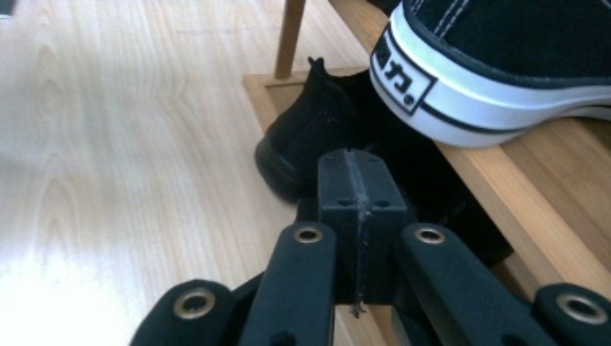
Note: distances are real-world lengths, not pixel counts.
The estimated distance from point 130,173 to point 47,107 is 11.2 centimetres.
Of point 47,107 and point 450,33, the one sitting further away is point 47,107.
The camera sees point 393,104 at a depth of 13.4 centimetres.
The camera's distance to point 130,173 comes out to 31.4 centimetres.
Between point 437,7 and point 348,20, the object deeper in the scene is point 348,20.
